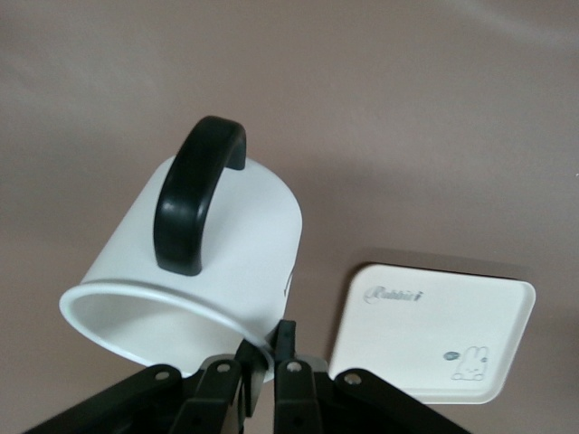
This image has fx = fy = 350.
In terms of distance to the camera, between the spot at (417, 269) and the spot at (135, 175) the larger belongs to the spot at (417, 269).
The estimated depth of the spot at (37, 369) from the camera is 42.9 centimetres.
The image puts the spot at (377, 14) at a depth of 39.7 centimetres.
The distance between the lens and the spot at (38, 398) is 43.9 centimetres.
